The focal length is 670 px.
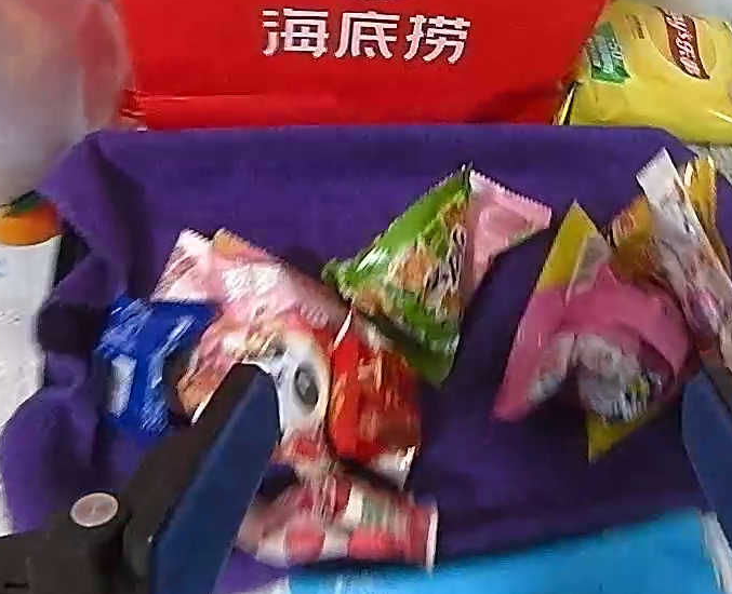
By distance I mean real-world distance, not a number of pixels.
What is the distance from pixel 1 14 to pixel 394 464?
0.26 metres

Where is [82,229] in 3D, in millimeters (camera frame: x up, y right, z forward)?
(27, -133, 289)

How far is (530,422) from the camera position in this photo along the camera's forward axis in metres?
0.29

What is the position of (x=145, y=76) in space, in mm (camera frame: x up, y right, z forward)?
(102, -110, 297)

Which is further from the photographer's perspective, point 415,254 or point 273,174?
point 273,174

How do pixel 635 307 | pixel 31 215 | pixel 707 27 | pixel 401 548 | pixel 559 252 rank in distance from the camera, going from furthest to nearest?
pixel 707 27 > pixel 31 215 > pixel 559 252 > pixel 635 307 > pixel 401 548

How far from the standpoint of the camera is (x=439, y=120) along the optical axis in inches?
13.16

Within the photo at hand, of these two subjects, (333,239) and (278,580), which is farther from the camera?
(333,239)

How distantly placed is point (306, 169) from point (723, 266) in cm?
20.9

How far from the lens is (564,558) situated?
0.21 meters

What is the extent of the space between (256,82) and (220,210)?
0.220ft

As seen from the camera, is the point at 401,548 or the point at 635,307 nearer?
the point at 401,548

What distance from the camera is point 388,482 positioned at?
255 millimetres

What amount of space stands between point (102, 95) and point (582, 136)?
0.27 metres

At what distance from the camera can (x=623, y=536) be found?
0.21 meters

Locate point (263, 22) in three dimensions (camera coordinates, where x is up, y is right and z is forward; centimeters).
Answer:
(12.0, -4.9, 27.6)

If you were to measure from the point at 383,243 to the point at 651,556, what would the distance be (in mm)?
155

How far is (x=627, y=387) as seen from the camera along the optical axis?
260 mm

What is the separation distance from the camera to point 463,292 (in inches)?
11.55

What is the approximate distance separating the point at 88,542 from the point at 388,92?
279 mm

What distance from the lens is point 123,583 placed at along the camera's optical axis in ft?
0.24

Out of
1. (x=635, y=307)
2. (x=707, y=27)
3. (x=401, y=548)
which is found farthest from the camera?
(x=707, y=27)

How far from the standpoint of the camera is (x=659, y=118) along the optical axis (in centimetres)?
36.2
